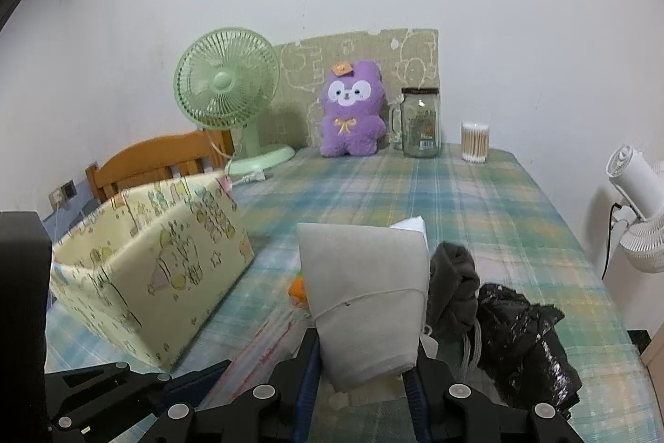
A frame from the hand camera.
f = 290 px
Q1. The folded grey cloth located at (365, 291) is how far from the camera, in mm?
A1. 111

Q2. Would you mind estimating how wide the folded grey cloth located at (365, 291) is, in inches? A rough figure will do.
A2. 2

